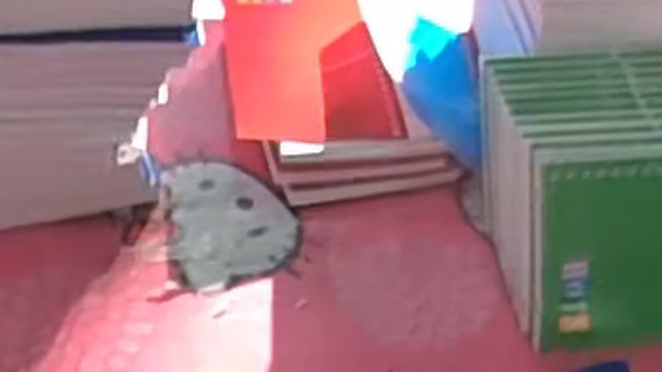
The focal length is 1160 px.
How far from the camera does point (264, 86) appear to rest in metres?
0.56

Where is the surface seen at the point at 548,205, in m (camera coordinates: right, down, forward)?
(0.087, 0.008, 0.476)

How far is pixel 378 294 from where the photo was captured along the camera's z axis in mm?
505

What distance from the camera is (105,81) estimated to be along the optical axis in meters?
0.46

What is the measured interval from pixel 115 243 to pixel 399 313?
128 millimetres

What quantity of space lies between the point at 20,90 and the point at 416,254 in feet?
0.63

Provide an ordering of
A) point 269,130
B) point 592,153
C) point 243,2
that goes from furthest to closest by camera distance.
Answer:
point 243,2, point 269,130, point 592,153

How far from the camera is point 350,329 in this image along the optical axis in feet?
1.61

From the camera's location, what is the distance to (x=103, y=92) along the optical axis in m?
0.46

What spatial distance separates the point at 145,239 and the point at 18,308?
0.07m

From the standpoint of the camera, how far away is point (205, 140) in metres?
0.56

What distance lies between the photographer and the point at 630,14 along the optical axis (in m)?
0.55

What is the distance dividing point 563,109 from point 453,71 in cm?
9.7

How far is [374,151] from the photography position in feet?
1.77

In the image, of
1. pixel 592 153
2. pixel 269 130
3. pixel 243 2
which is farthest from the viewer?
pixel 243 2

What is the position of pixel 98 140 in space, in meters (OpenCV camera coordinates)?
(-0.096, -0.019, 0.473)

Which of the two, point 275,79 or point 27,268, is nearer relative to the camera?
point 27,268

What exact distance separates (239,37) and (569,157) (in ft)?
0.62

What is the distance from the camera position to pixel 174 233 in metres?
0.52

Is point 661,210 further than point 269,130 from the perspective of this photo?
No

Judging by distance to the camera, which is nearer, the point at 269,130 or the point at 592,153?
the point at 592,153

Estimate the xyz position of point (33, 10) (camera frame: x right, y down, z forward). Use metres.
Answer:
(-0.109, -0.064, 0.420)

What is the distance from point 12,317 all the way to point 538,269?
0.715 feet
